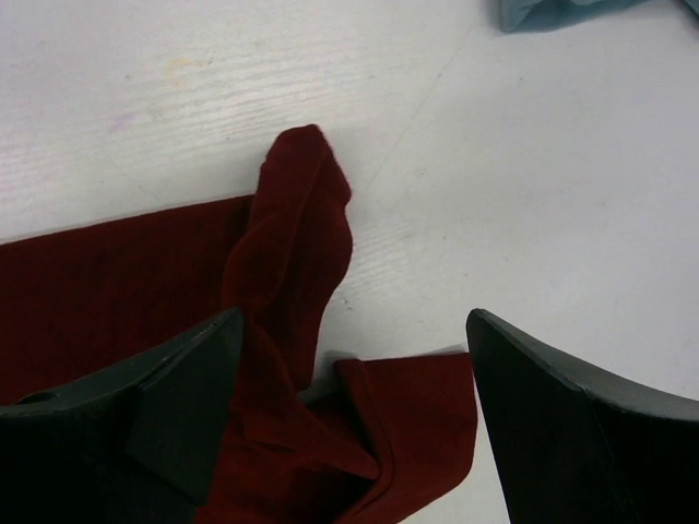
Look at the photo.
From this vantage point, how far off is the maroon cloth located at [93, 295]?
approx. 20.0 cm
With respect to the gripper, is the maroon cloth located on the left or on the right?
left
